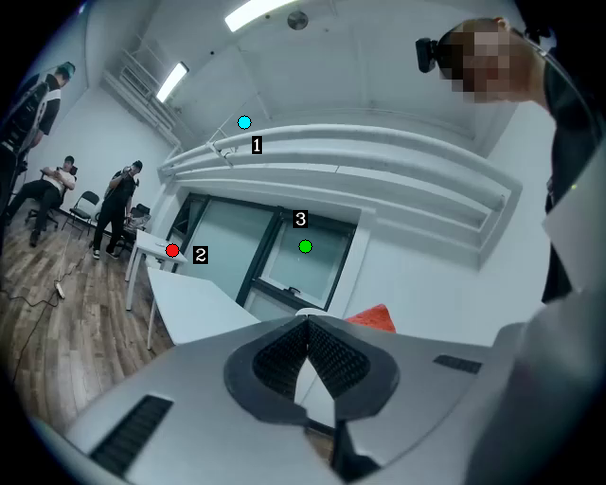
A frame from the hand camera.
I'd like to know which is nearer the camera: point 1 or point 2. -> point 2
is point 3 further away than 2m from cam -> no
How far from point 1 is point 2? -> 2.37m
